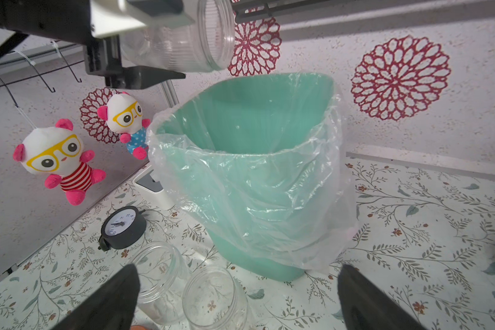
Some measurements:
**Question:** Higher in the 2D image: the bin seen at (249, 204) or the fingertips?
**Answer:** the bin seen at (249, 204)

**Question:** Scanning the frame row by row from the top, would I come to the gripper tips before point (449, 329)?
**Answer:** yes

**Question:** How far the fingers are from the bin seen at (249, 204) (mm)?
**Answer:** 105

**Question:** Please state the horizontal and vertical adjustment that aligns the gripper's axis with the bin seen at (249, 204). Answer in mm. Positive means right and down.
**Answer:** [9, 36]

